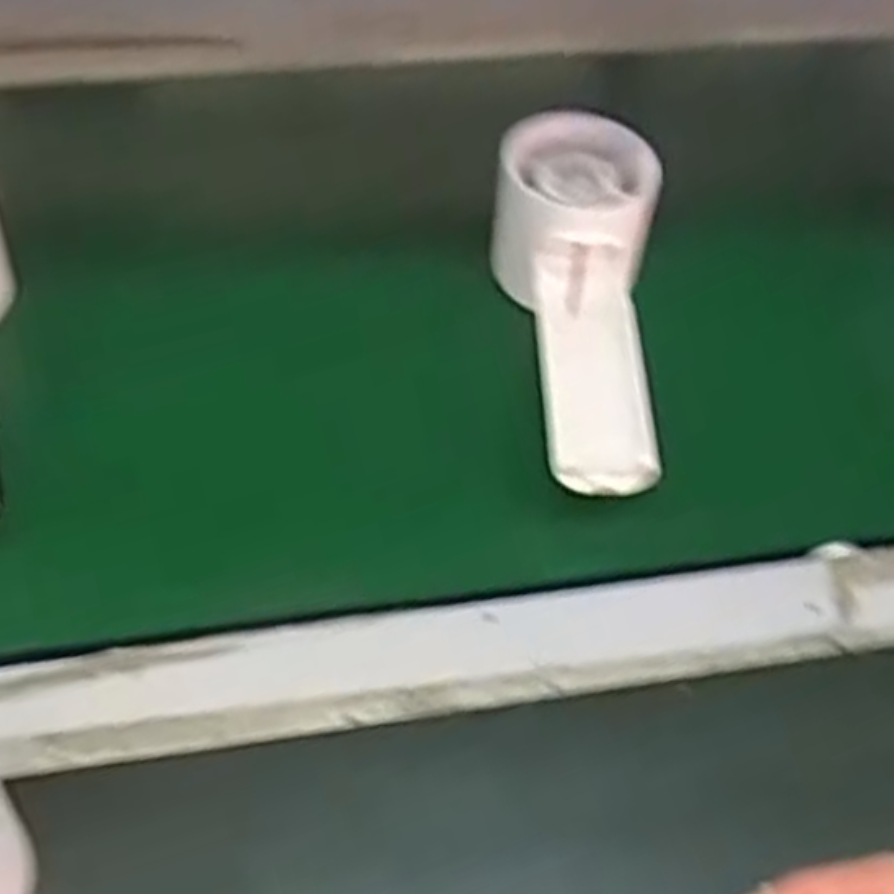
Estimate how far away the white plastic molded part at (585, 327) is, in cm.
45.0
